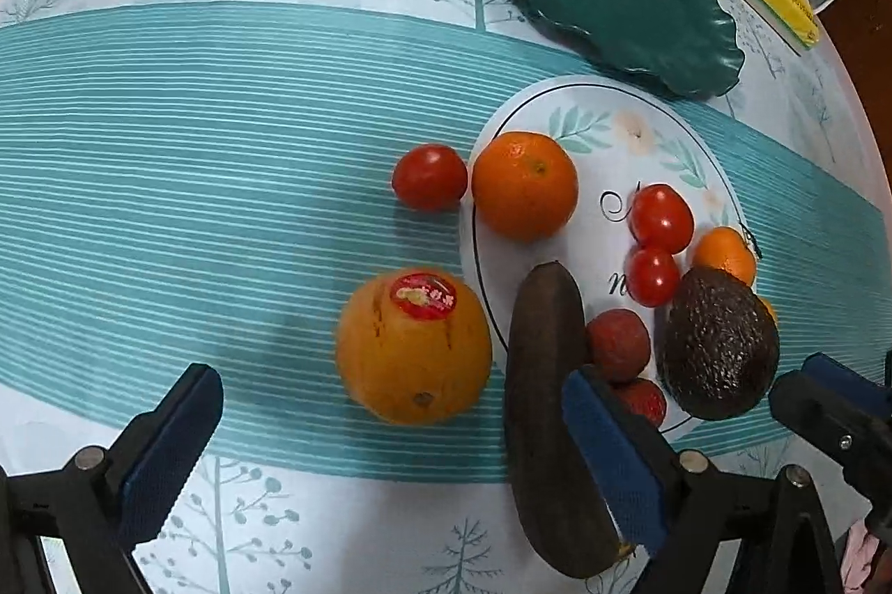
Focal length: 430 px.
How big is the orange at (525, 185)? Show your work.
True span ≈ 4.5 cm
Edge pixels: (525, 131), (525, 242)
Span in the image = 242 - 131 = 111 px
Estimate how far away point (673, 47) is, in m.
0.232
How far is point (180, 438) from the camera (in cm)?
8.3
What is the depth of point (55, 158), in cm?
17.2
